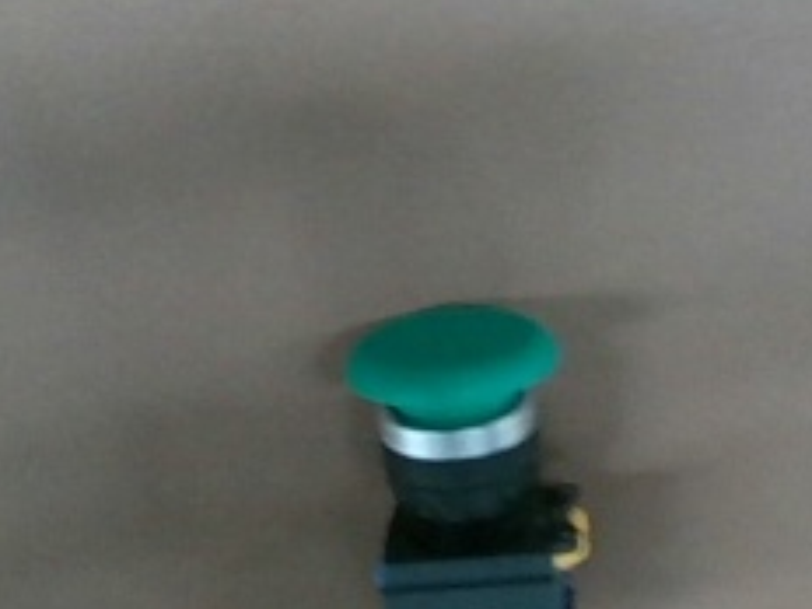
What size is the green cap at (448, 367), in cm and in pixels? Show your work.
Physical size: about 3.7 cm
Edges: (348, 367), (554, 367)
Size in pixels = 554 - 348 = 206 px
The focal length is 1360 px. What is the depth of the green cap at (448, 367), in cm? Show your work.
Distance = focal length * physical size / size in pixels = 1360 * 3.7 / 206 = 24.4 cm
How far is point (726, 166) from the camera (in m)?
0.258
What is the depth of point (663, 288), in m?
0.262
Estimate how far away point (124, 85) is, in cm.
25.4
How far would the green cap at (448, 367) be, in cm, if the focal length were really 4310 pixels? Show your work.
Distance = focal length * physical size / size in pixels = 4310 * 3.7 / 206 = 77.4 cm
